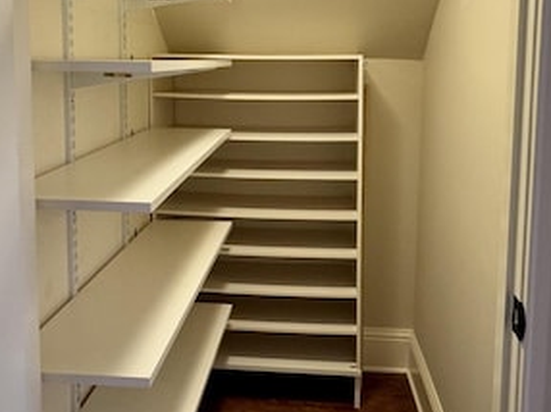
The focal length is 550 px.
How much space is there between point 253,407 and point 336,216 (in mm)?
818

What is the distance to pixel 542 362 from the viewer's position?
82 centimetres

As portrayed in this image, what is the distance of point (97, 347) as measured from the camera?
1.27m

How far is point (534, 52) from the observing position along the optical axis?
742 mm

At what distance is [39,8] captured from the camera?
4.00 feet

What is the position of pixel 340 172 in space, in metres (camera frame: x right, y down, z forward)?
(0.26, -0.15, 2.26)

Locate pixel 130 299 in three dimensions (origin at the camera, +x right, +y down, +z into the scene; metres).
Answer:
(-0.39, 0.24, 1.52)

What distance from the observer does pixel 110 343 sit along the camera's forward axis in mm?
1285

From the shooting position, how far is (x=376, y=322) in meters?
2.65

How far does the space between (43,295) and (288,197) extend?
1358mm

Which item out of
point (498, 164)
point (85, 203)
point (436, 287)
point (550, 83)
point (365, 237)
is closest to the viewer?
point (550, 83)

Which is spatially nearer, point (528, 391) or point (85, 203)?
point (528, 391)

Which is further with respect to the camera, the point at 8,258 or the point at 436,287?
the point at 436,287

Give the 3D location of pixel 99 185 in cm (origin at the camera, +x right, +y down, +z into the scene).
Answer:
(-40, -5, 124)

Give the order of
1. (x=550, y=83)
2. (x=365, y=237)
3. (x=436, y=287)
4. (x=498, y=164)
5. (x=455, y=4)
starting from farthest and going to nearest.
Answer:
(x=365, y=237), (x=436, y=287), (x=455, y=4), (x=498, y=164), (x=550, y=83)

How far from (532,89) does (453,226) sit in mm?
1183

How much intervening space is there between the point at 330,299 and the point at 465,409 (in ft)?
2.57

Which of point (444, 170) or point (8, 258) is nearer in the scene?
point (8, 258)

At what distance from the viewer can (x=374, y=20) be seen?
2.12m

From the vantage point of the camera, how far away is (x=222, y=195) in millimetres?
2496

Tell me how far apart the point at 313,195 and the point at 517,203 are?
171 centimetres

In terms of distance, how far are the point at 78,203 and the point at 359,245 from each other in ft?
4.36

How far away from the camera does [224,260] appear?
8.25 ft
